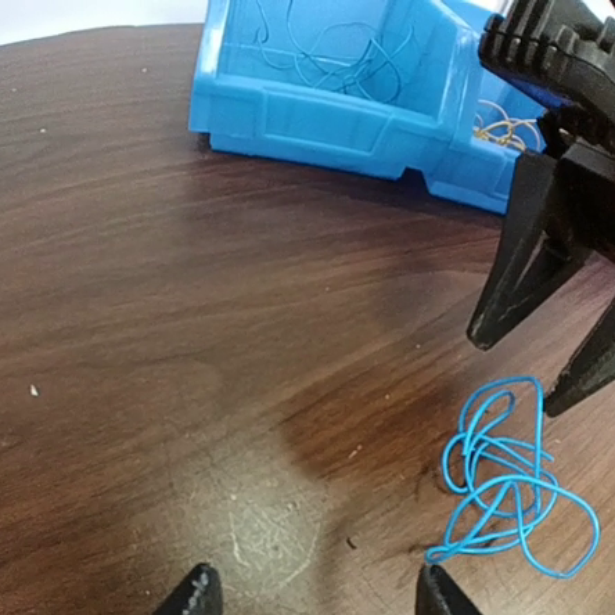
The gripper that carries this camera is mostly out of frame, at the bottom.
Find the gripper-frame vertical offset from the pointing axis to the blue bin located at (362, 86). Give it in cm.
Up: 14.7 centimeters.
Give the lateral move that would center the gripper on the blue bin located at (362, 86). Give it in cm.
Right: 4.0 centimeters.
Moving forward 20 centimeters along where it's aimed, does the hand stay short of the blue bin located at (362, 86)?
Yes.
